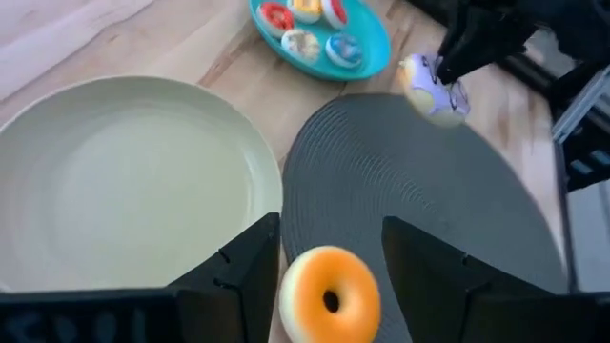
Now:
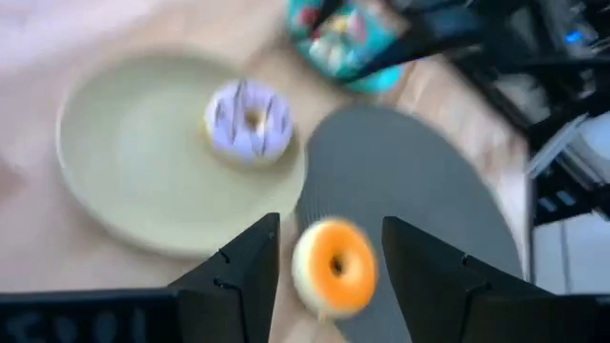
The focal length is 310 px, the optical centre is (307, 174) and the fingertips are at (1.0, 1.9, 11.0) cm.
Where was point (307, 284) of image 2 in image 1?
[296, 325]
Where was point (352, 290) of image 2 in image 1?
[352, 326]
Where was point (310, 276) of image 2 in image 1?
[299, 315]
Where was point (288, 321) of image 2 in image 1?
out of view
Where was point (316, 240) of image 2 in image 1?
[305, 272]
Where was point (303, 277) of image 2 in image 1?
[292, 319]
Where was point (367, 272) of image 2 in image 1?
[370, 303]
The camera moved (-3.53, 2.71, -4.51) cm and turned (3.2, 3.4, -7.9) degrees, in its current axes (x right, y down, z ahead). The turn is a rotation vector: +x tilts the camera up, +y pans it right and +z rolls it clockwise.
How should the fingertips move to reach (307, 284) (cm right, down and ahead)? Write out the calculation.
In image 1: (296, 325)
Lens distortion: small
With the camera's turn undone = (296, 325) rotated by (-3.2, -3.4, 7.9) degrees = (254, 344)
Shift in y = 344 - 284 = 60 px
Pixels from centre = 344 - 174 = 170 px
Depth = (focal length * move down - pixels from centre * move ahead) / shift = (310 * 2.71 - 170 * (-4.51)) / 60 = (840.1 - (-766.7)) / 60 = 1606.8 / 60 = 26.8 cm
Right of the camera = (x - centre x) * depth / focal length = (307 - 307) * 26.8 / 310 = 0.0 cm
Down from the camera = (y - centre y) * depth / focal length = (284 - 174) * 26.8 / 310 = 9.5 cm
From the fingertips = (right, down, depth) - fingertips = (0.0, 9.5, 26.8) - (1.0, 1.9, 11.0) = (-1.0, 7.6, 15.8) cm
Would closing now pinch that exact spot? no
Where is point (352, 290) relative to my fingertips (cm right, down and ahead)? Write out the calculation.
In image 1: (352, 326)
Lens distortion: small
With the camera's turn undone = (352, 326) rotated by (-3.2, -3.4, 7.9) degrees = (311, 351)
Shift in y = 351 - 290 = 61 px
Pixels from centre = 351 - 174 = 177 px
Depth = (focal length * move down - pixels from centre * move ahead) / shift = (310 * 2.71 - 177 * (-4.51)) / 61 = (840.1 - (-798.27)) / 61 = 1638.37 / 61 = 26.9 cm
Right of the camera = (x - centre x) * depth / focal length = (352 - 307) * 26.9 / 310 = 3.9 cm
Down from the camera = (y - centre y) * depth / focal length = (290 - 174) * 26.9 / 310 = 10.1 cm
From the fingertips = (right, down, depth) - fingertips = (3.9, 10.1, 26.9) - (1.0, 1.9, 11.0) = (2.9, 8.2, 15.9) cm
Would closing now pinch that exact spot? no
